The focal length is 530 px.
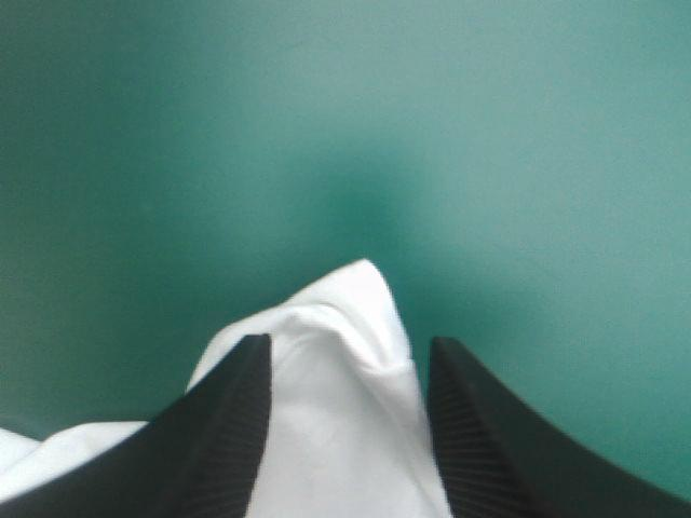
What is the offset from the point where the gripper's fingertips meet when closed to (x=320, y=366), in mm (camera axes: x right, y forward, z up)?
(-8, 17, -2)

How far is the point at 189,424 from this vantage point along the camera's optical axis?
0.267 feet

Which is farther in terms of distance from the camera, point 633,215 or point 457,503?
point 633,215

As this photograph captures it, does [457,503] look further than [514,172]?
No

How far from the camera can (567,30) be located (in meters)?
0.144

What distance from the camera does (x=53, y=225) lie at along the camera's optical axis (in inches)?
6.06

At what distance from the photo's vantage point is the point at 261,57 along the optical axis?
0.483ft

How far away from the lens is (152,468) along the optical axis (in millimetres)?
69

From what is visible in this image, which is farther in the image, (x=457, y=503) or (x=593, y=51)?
(x=593, y=51)

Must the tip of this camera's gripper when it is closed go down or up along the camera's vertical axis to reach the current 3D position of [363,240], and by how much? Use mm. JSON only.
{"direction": "up", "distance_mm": 30}

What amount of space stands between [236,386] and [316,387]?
0.050 metres

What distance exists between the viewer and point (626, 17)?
143 mm

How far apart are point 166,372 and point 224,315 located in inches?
0.95

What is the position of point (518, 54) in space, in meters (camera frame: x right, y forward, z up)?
(0.047, 0.145, 0.048)

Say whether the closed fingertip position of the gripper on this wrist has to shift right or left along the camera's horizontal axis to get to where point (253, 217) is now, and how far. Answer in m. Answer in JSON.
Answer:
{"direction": "left", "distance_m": 0.027}

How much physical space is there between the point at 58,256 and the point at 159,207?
0.107ft

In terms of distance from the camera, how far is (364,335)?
137 millimetres

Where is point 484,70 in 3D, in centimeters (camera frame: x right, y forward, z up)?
(3.8, 14.6, 4.4)

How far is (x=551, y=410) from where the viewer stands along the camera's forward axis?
15.5cm

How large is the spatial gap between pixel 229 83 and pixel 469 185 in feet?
0.237

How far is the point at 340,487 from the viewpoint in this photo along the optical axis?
14.2cm

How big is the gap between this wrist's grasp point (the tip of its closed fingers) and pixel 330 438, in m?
0.029

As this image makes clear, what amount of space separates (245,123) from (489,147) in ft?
0.223

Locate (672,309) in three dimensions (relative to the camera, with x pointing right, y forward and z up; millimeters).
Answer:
(92, 150, -21)

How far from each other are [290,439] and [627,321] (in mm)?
99
